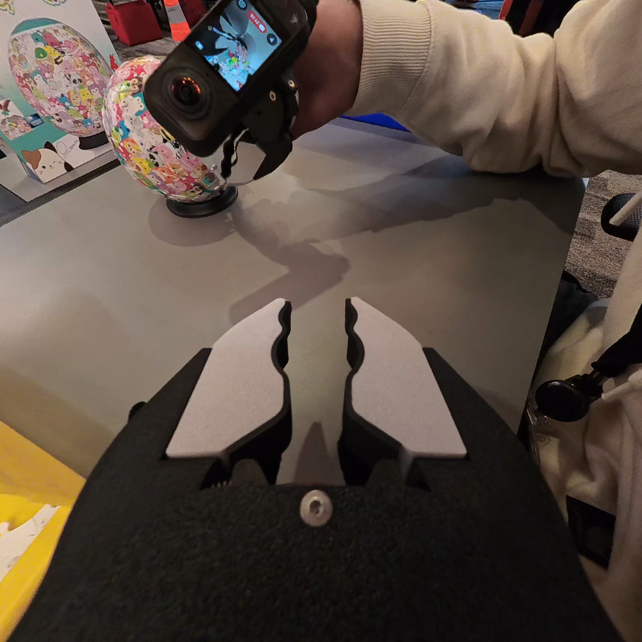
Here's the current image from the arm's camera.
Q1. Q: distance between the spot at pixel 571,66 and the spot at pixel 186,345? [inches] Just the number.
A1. 17.7

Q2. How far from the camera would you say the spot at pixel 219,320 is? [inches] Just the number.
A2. 9.9

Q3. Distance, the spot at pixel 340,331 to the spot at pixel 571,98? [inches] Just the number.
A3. 13.1

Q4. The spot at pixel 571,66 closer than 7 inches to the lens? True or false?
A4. False.

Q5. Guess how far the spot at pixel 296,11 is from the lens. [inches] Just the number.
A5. 6.4

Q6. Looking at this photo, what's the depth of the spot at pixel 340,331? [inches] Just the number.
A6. 9.5

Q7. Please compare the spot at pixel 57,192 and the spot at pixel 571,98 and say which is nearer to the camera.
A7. spot at pixel 571,98

